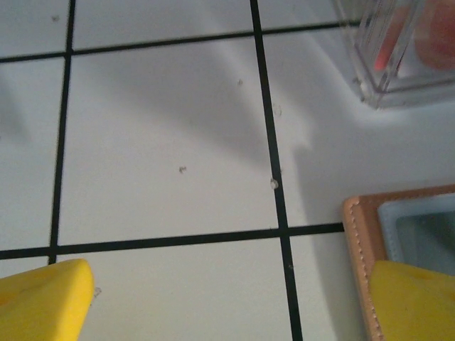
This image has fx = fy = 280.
Q: For a straight-on approach to the red-spotted card at (439, 39), what lateral and vertical repositioning does the gripper need first? I need it in centimetres.
A: Right 8.2cm, up 7.0cm
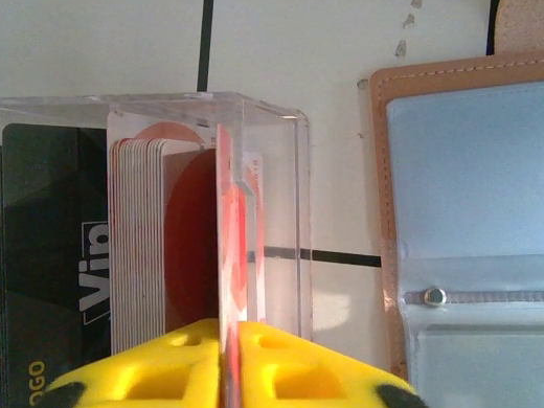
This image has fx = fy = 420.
Q: For a straight-on approach to the black card at (49, 252), what lateral and vertical repositioning does the gripper need first? I need it in centimetres.
A: Left 5.0cm, up 0.7cm
